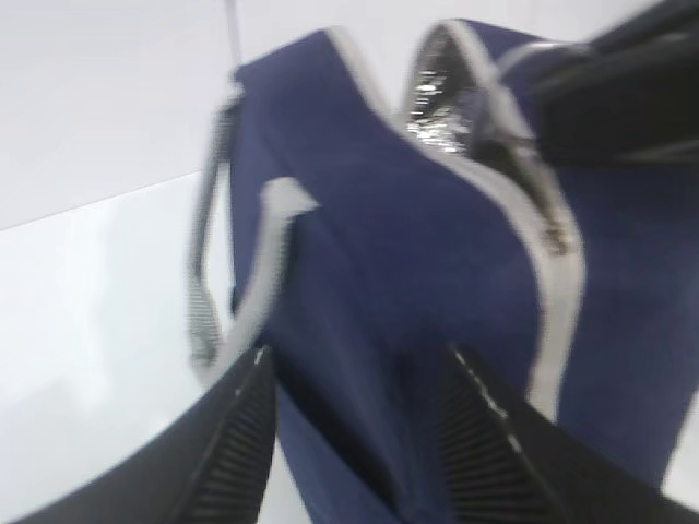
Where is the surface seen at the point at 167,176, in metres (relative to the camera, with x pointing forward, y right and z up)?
(0.526, -0.177, 0.066)

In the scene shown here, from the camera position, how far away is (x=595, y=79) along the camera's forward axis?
12.7 centimetres

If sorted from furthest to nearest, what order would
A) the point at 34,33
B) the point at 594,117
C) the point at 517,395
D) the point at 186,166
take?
the point at 186,166
the point at 34,33
the point at 594,117
the point at 517,395

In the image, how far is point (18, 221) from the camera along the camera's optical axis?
472 mm

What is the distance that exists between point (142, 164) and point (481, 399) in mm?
474

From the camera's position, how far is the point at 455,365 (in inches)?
4.21

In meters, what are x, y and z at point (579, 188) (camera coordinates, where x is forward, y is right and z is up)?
(0.148, 0.063, 0.015)

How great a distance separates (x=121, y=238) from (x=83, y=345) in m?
0.11

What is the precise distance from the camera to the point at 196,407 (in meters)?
0.09

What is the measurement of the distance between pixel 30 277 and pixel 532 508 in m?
0.46

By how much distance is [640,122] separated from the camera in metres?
0.13

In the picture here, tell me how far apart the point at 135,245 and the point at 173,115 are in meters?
0.12

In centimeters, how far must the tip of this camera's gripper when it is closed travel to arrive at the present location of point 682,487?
29.4

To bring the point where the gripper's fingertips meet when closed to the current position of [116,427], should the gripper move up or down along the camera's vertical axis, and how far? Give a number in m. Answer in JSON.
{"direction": "down", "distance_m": 0.082}

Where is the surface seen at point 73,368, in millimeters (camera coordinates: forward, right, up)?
(367, -187, -84)

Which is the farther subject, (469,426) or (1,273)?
(1,273)

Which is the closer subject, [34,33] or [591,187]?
[591,187]

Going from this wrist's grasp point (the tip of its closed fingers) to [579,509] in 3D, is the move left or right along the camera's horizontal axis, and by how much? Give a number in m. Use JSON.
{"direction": "right", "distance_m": 0.024}

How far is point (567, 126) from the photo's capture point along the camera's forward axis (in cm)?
13.5

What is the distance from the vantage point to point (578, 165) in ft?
0.46

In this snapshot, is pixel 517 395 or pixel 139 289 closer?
pixel 517 395

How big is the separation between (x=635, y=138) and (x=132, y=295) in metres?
0.38

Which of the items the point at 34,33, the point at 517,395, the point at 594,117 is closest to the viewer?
the point at 517,395

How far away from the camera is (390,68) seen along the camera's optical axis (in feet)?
1.95

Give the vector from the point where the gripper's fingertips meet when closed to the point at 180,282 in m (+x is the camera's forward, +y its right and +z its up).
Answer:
(0.310, -0.137, 0.001)

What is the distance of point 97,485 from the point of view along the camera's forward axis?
0.07 metres

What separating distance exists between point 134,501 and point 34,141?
45.0 cm
